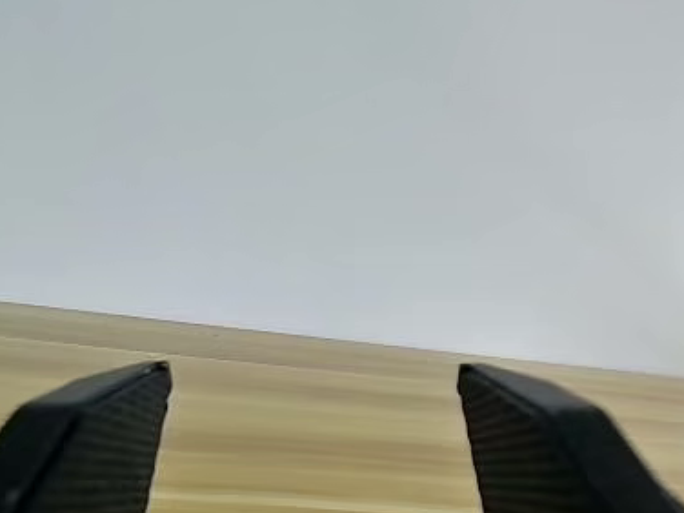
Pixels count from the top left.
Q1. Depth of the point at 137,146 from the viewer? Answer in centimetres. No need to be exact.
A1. The depth is 61 centimetres.

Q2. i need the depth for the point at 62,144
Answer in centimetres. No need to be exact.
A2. 59 centimetres or so.

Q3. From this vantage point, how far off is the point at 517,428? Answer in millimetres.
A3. I'd estimate 78 millimetres.

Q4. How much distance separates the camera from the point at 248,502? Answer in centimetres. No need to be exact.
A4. It's about 32 centimetres away.

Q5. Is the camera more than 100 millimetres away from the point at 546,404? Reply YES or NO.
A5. NO

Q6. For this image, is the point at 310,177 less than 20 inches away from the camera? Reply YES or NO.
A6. NO

